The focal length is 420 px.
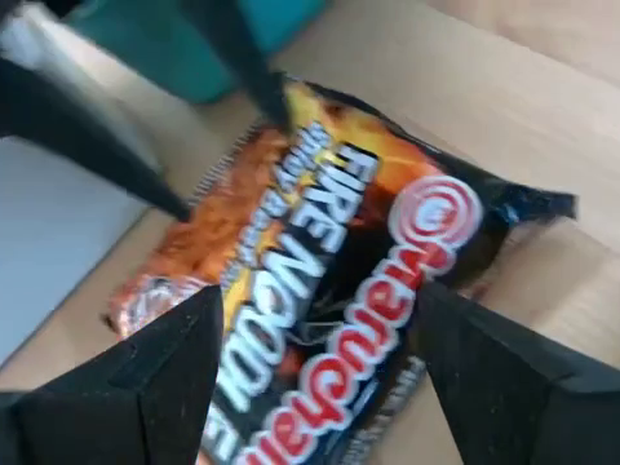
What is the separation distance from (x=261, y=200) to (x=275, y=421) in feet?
0.23

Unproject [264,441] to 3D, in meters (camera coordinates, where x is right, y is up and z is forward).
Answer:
(-0.013, -0.059, 0.117)

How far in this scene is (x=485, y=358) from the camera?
7.7cm

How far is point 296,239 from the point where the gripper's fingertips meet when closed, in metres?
0.03

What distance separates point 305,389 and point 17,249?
0.21 metres

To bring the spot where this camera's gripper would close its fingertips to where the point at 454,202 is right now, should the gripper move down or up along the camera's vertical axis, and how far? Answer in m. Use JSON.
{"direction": "up", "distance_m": 0.027}

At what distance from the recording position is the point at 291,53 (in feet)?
0.69

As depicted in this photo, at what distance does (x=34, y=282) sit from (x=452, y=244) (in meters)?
0.22

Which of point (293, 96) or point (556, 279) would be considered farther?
point (293, 96)

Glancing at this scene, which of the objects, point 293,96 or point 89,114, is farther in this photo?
point 293,96

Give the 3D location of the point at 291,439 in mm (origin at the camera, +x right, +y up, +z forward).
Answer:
(-5, -57, 115)

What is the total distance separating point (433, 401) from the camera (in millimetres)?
127

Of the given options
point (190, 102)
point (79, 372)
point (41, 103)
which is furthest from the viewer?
point (190, 102)

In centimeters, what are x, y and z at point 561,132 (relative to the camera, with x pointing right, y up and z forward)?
(8.1, 3.2, 14.0)

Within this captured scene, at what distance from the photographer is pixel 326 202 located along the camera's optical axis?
13.0cm

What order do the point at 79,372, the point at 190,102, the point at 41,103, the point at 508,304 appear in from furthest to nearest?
the point at 190,102
the point at 508,304
the point at 41,103
the point at 79,372

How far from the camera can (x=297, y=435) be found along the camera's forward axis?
4.50 inches

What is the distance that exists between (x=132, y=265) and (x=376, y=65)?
14.8 cm

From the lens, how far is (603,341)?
11.6cm

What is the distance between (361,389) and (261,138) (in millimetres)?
91

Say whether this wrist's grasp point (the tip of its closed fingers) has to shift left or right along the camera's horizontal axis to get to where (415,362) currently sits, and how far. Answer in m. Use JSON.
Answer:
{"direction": "right", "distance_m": 0.026}

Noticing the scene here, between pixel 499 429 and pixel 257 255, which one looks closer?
pixel 499 429

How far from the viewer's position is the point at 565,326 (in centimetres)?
12.0

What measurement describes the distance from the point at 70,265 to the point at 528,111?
22.3 cm

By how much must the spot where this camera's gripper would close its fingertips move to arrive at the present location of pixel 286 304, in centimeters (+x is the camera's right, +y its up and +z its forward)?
(-1.0, -0.3, 1.5)

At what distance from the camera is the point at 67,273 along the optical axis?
21.6cm

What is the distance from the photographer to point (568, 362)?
0.215ft
